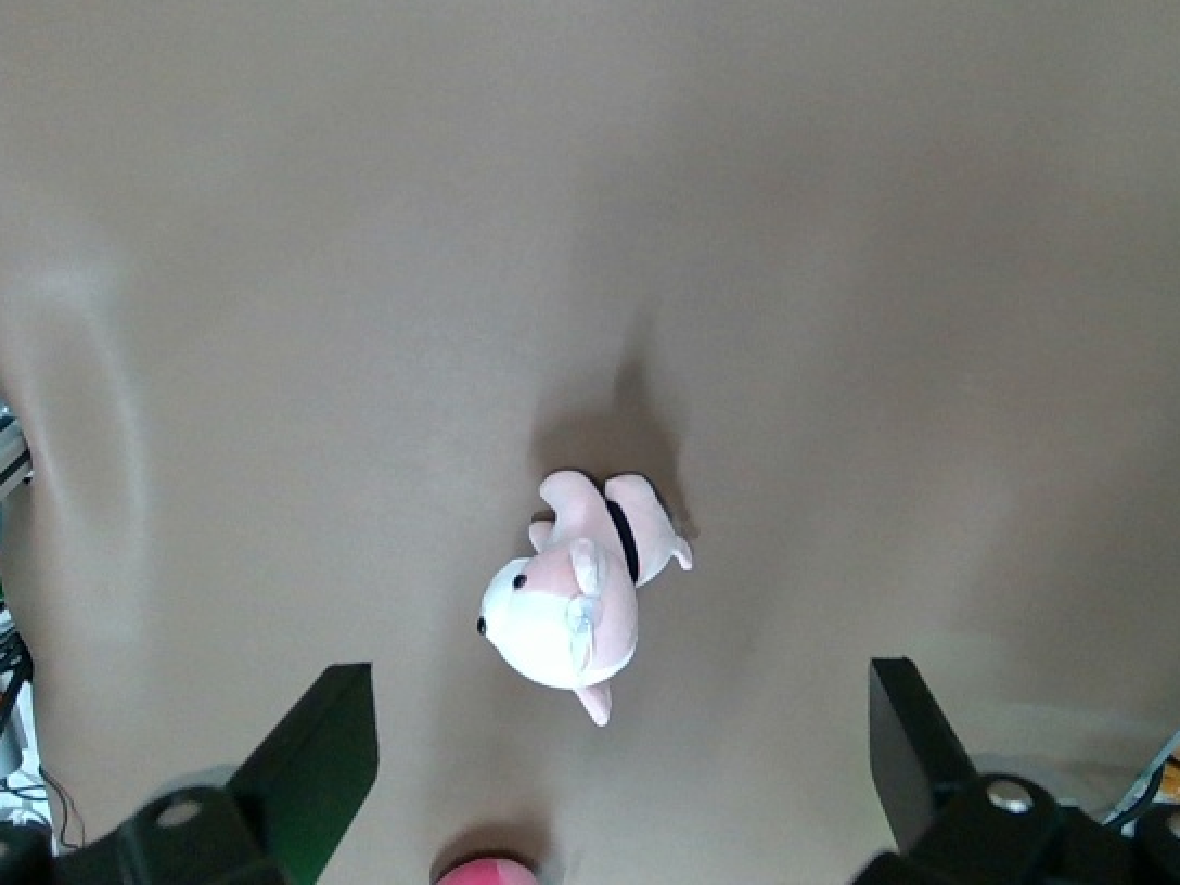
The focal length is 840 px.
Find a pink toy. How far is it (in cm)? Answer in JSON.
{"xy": [558, 612], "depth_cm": 57.8}
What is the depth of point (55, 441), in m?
0.662
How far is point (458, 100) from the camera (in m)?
0.550
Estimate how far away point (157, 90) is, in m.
0.536
